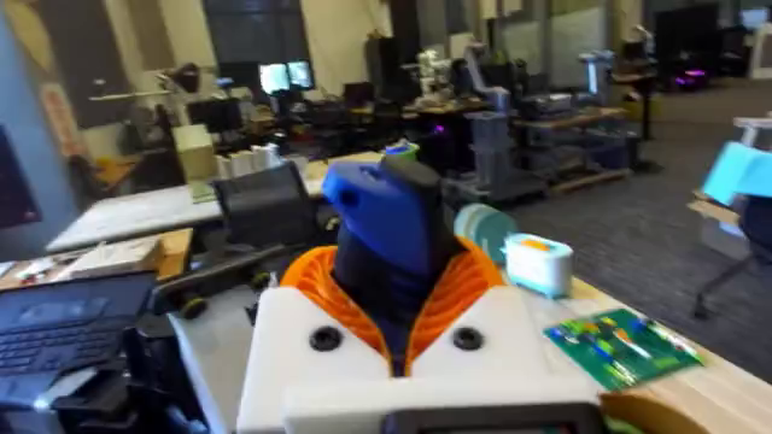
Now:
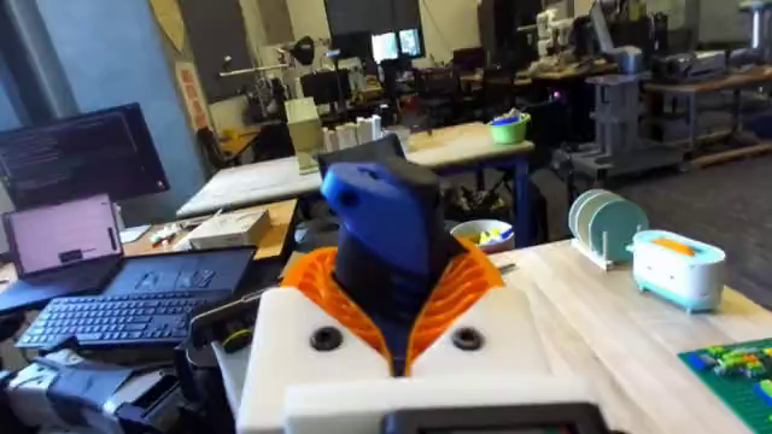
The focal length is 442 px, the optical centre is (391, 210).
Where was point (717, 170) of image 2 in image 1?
[572, 194]
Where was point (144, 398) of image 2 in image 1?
[82, 389]
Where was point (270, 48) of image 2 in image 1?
[149, 74]
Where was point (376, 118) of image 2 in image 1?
[273, 146]
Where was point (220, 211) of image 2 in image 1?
[103, 243]
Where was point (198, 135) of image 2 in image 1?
[69, 164]
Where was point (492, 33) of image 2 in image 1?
[380, 69]
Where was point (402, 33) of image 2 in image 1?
[291, 65]
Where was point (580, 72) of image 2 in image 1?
[459, 108]
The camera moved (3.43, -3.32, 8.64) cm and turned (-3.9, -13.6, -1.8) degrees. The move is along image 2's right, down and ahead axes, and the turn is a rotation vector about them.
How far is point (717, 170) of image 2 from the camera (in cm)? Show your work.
Same point in image 1: (572, 194)
Lens distortion: small
Corrected for the turn = (572, 194) rotated by (3.9, 13.6, 1.8) degrees = (713, 168)
Disparity in x = 713 - 717 = -4 px, too small to triangulate
Depth by eye ≈ 351.3 cm
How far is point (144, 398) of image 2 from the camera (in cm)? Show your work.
Same point in image 1: (82, 389)
Lens distortion: small
Corrected for the turn = (82, 389) rotated by (3.9, 13.6, 1.8) degrees = (219, 329)
Disparity in x = 219 - 144 = 75 px
Pixels from centre = 219 - 391 = -172 px
Depth = (focal length × move right - pixels from centre × move ahead) / disparity = (442 × 3.43 - (-172) × 8.64) / 75 = (1516.06 - (-1486.08)) / 75 = 3002.14 / 75 = 40.0 cm
